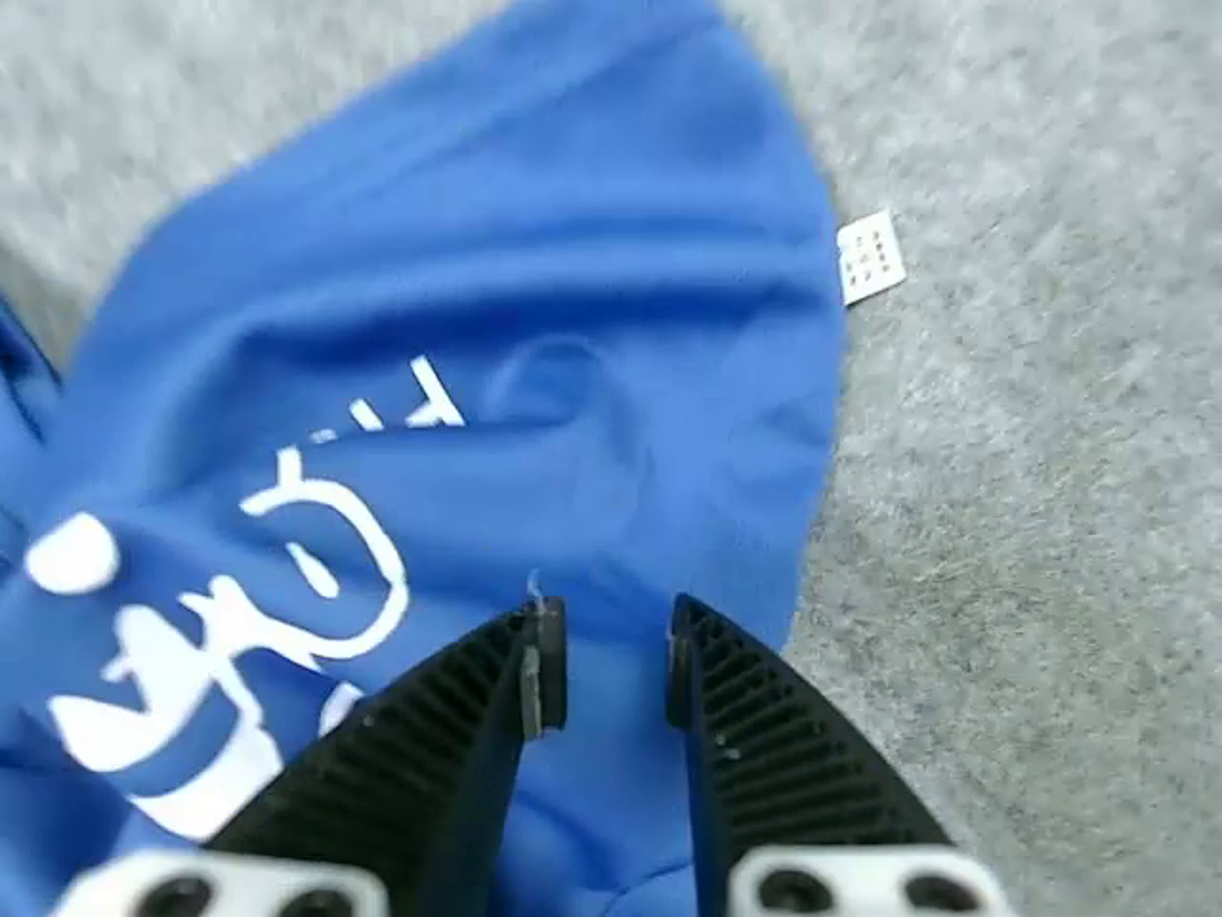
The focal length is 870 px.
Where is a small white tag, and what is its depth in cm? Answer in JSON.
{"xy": [871, 262], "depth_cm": 15.9}
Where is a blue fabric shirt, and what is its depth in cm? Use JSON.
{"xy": [506, 329], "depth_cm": 15.0}
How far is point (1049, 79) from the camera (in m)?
0.156
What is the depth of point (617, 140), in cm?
14.7
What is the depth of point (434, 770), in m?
0.091
